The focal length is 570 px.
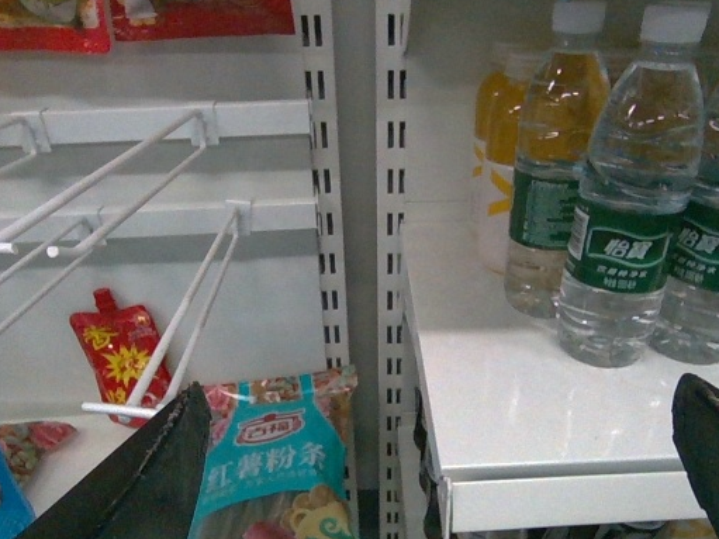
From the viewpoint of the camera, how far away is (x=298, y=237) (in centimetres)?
61.7

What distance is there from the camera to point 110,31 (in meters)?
0.47

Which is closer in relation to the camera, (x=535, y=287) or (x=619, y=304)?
(x=619, y=304)

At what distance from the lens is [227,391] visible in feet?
2.28

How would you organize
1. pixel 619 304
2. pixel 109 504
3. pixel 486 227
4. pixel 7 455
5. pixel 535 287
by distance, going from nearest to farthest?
pixel 109 504
pixel 619 304
pixel 535 287
pixel 486 227
pixel 7 455

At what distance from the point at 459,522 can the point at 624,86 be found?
266mm

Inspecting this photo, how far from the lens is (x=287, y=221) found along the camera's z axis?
57.7 cm

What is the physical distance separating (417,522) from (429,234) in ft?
1.05

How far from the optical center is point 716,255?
0.34 metres

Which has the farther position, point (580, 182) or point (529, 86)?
point (529, 86)

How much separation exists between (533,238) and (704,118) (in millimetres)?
132

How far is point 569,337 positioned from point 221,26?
1.186ft

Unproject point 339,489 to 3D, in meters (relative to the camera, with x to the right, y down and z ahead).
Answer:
(-0.019, 0.219, 0.555)

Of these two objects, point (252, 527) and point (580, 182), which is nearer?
point (580, 182)

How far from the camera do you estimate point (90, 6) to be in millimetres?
463

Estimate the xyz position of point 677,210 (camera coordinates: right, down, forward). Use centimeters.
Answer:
(18.9, -3.5, 32.6)

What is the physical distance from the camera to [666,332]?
38.2 cm

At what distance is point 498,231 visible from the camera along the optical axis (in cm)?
49.1

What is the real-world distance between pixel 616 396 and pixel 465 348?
0.11 meters

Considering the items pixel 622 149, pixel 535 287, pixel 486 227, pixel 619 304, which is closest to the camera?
pixel 622 149

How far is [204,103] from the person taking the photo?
521mm

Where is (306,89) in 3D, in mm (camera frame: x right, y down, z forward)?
(-50, -172, 546)

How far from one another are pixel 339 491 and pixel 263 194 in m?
0.31
